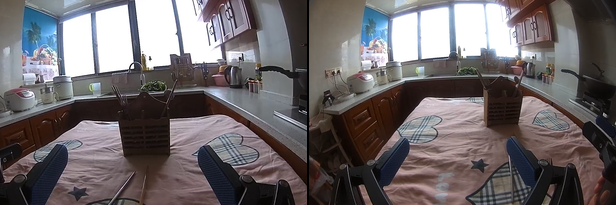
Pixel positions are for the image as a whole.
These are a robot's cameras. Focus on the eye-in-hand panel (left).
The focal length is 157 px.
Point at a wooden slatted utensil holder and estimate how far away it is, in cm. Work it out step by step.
Location: (145, 135)
Opposite edges: (143, 92), (145, 154)
Span in pixels = √((145 − 143)² + (154 − 92)²) = 62 px
Real span ≈ 19.0 cm
Depth = focal length × real span ÷ span in pixels = 157 × 19.0 ÷ 62 = 48.1 cm
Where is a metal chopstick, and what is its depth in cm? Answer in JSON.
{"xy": [109, 204], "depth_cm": 24.9}
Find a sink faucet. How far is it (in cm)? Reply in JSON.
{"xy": [142, 77], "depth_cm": 196.7}
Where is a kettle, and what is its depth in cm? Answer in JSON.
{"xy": [235, 77], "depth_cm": 132.1}
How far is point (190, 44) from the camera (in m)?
2.08
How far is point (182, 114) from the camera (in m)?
1.50
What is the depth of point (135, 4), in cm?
215.5
